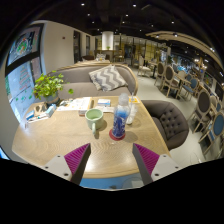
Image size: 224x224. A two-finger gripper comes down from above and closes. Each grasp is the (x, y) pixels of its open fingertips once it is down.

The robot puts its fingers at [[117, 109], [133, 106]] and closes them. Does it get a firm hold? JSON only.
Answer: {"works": false, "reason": "slips"}

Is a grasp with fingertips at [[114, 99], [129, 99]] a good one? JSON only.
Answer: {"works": true}

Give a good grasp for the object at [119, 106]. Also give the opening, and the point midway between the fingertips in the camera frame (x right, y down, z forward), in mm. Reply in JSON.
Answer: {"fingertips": [[116, 103], [130, 102]], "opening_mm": 57, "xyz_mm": [43, -32, 340]}

